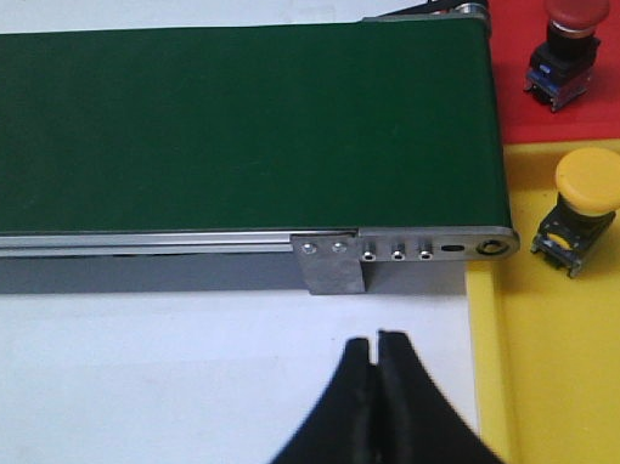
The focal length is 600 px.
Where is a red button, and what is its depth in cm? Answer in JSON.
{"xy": [576, 5], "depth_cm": 36.1}
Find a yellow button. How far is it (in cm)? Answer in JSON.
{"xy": [596, 177], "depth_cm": 29.5}
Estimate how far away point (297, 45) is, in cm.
36.4
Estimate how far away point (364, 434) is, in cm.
7.9
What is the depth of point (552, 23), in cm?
36.8
